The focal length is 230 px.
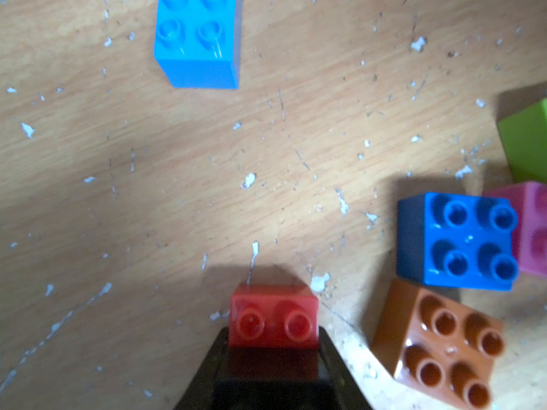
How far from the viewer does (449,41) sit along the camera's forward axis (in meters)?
0.11

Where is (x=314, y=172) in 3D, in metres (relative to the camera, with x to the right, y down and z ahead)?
(0.018, -0.014, 0.105)

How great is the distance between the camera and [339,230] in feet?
0.34

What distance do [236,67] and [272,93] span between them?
0.02m

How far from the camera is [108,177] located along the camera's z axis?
0.334 ft

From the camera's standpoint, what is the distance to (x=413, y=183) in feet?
0.35

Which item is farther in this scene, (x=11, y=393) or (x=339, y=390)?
(x=11, y=393)

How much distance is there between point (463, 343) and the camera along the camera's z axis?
0.08 metres

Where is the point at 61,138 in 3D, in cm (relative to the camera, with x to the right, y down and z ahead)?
(-9.7, -2.8, 10.3)

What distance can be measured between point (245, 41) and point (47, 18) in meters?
0.10

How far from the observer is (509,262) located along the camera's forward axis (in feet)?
0.26

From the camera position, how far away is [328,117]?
0.11 metres

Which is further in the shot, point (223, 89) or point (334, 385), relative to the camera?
point (223, 89)

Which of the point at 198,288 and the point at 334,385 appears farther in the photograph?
the point at 198,288

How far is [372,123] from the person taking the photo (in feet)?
0.35

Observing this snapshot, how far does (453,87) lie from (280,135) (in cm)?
8.5

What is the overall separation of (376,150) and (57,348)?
160 mm

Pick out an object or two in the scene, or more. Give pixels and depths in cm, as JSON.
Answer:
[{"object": "small red lego brick", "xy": [273, 316], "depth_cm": 8.0}, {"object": "long light-blue brick", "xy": [198, 42], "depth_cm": 8.9}]
